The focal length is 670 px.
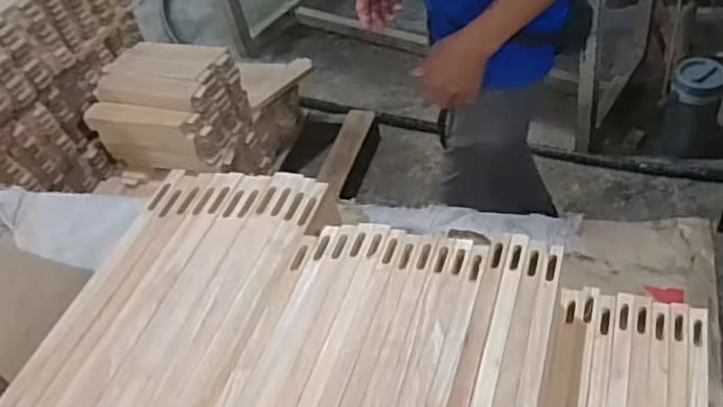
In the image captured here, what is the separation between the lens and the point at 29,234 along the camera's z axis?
125.5cm

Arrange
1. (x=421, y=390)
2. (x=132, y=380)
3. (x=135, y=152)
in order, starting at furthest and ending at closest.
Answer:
(x=135, y=152) > (x=132, y=380) > (x=421, y=390)

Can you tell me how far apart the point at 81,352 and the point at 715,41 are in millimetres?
2540

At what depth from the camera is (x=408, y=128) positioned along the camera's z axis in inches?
97.80

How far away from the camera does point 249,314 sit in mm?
702

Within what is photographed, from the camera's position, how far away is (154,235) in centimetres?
82.6

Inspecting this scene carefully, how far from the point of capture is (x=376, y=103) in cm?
273.5

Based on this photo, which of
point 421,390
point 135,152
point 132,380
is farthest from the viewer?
point 135,152

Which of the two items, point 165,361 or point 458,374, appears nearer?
point 458,374

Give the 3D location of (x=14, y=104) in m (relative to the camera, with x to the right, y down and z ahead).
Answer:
(-0.870, -0.249, 1.901)

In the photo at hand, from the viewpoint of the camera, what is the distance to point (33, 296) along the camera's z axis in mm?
1141

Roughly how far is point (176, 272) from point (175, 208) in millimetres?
107

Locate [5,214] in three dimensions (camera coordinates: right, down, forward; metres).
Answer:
(-0.611, 0.024, 1.295)

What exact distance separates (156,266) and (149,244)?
0.041 meters

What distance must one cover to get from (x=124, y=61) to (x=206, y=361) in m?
1.544

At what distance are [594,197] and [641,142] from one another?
1.109 feet

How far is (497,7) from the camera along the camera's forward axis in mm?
1030

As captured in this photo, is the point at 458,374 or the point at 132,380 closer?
the point at 458,374

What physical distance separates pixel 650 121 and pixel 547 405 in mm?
2183

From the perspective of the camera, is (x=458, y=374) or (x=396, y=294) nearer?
(x=458, y=374)

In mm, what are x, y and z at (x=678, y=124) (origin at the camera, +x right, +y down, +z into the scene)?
(1053, -263, 2081)

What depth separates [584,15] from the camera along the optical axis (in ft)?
4.296

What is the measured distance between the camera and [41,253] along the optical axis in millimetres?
1226
